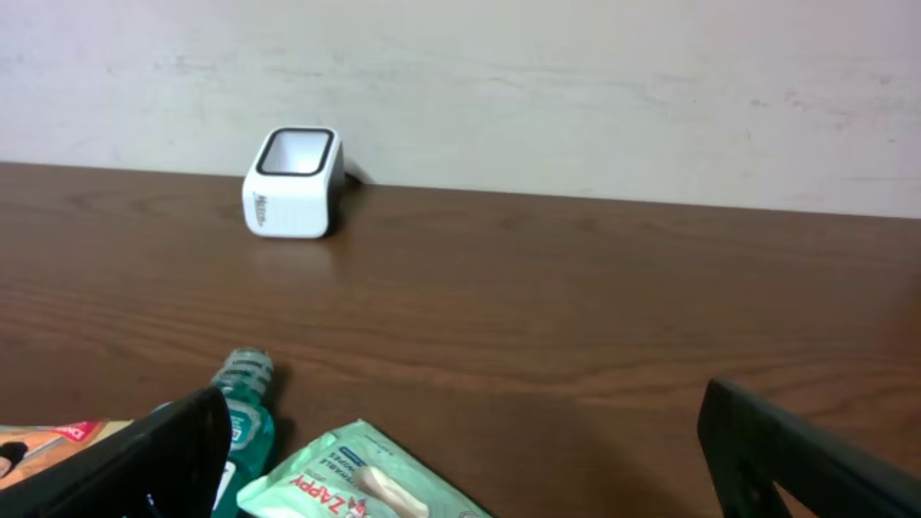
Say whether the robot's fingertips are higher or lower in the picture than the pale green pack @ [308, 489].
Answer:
Higher
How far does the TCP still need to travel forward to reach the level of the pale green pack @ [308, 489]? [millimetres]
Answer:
78 millimetres
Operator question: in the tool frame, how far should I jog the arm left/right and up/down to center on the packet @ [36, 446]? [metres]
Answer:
Left 0.197 metres, down 0.100 metres
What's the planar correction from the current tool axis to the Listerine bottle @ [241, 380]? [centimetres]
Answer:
Left 13.1 centimetres, down 11.3 centimetres
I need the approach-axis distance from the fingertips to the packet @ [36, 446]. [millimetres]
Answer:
87 millimetres
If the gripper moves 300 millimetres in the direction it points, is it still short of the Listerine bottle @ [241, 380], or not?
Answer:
No
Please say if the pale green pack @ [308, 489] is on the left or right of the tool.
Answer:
Left
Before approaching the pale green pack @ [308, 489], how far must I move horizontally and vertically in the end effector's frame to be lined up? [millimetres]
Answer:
Left 69 millimetres, down 116 millimetres
